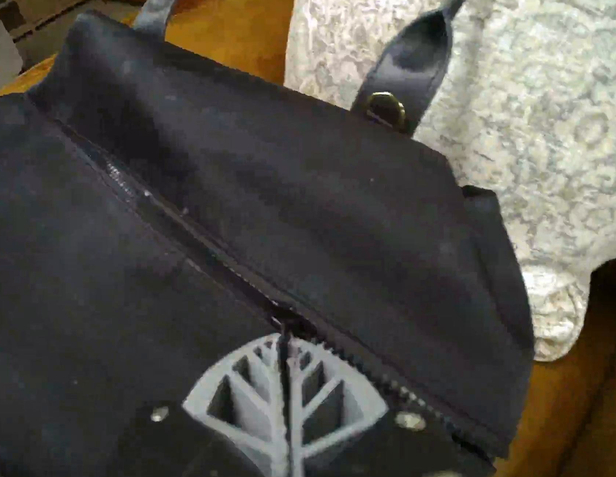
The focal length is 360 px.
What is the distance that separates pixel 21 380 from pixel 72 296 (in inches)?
1.63

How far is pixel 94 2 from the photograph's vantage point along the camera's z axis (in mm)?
2924

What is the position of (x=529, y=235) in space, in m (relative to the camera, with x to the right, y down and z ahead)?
(0.146, -0.003, 0.229)

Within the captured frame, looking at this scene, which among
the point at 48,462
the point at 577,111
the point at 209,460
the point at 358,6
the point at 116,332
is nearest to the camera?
the point at 209,460

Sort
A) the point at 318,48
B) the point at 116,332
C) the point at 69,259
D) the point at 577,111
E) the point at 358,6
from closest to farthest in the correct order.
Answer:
the point at 116,332 < the point at 69,259 < the point at 577,111 < the point at 358,6 < the point at 318,48

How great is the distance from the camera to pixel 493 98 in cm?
19.6

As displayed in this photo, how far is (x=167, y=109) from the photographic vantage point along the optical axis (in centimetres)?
16.5

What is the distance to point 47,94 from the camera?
228 mm

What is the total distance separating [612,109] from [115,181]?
0.896 ft

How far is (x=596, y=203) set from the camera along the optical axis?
201 millimetres

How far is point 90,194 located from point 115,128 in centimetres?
3.9

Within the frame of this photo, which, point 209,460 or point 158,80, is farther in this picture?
point 158,80

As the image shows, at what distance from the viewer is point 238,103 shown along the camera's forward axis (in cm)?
15.7

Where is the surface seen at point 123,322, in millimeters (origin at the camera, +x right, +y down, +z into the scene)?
(-76, 35, 138)

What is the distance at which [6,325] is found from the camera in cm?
12.3

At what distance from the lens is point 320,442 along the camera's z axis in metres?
0.067

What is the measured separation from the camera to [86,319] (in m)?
0.137

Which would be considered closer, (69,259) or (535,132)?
(69,259)

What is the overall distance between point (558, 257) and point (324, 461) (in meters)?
0.241

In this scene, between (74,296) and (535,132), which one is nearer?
(74,296)

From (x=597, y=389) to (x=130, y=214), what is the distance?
0.426 meters

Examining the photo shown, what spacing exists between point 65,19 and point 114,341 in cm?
401.7

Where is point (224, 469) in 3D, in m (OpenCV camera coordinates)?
(-0.014, 0.041, 0.058)
